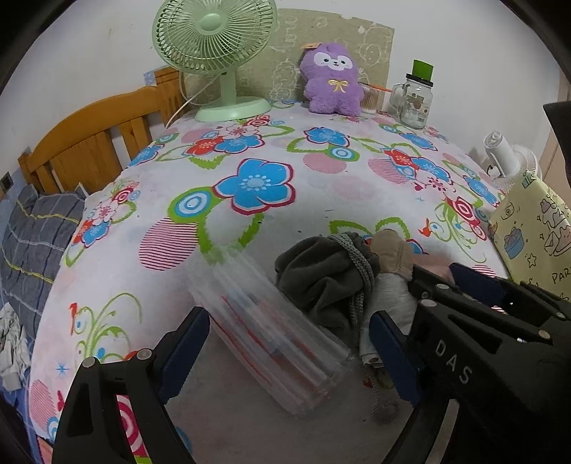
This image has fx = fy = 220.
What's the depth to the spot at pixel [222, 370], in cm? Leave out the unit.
11

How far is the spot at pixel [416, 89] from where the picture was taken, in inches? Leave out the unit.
14

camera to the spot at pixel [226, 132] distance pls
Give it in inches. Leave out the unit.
13

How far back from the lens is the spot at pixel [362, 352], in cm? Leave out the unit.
10

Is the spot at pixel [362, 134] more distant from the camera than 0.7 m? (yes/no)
no

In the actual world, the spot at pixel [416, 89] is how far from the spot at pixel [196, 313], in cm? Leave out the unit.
59

